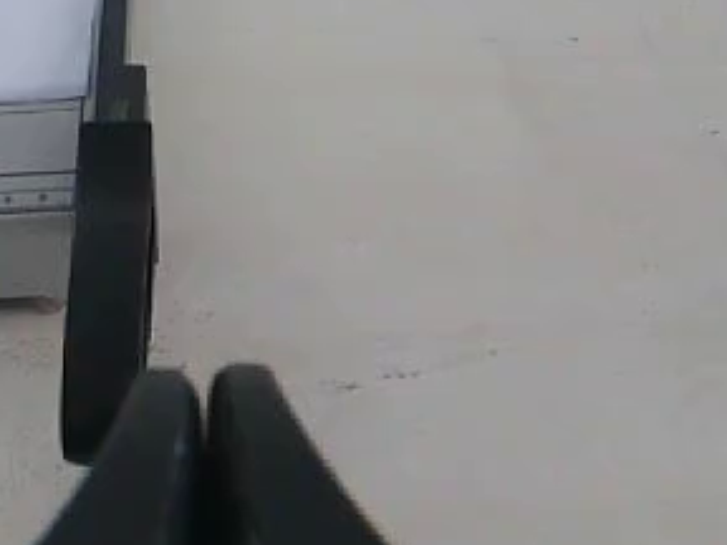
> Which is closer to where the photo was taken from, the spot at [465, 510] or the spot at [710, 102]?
The spot at [465, 510] is in front.
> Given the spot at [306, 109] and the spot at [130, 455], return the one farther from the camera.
The spot at [306, 109] lies farther out.
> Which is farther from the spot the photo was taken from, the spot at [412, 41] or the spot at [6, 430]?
That would be the spot at [412, 41].
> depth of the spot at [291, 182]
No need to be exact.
The spot at [291, 182] sits about 42 cm away.
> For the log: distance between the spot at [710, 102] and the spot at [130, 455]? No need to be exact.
Close to 40 cm.
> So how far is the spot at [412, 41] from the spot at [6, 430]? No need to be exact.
Just about 23 cm.
